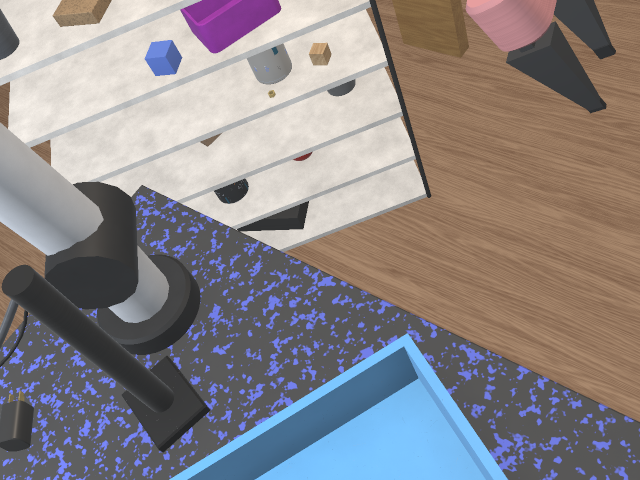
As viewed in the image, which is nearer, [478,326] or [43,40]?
[43,40]

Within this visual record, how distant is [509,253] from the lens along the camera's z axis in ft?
5.009

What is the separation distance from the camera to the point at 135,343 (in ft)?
2.660

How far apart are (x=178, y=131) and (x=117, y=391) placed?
0.691 m

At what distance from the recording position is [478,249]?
155.4 centimetres

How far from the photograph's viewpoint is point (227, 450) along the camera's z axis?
2.164 feet

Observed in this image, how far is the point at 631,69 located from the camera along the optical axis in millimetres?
1700

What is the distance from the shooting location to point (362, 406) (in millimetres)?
710

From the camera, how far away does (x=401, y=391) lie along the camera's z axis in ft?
2.362

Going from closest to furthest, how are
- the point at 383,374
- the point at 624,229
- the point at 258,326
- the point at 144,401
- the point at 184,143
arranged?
1. the point at 383,374
2. the point at 144,401
3. the point at 258,326
4. the point at 184,143
5. the point at 624,229

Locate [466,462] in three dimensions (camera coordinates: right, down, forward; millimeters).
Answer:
(132, 200, 664)

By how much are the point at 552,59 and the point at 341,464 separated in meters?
0.411

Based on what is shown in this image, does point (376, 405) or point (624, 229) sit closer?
point (376, 405)

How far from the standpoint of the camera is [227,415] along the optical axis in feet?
2.508

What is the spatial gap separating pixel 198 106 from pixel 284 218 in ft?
1.191

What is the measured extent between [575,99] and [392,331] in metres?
0.287

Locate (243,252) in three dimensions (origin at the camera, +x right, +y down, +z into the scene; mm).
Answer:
(-91, 15, 879)
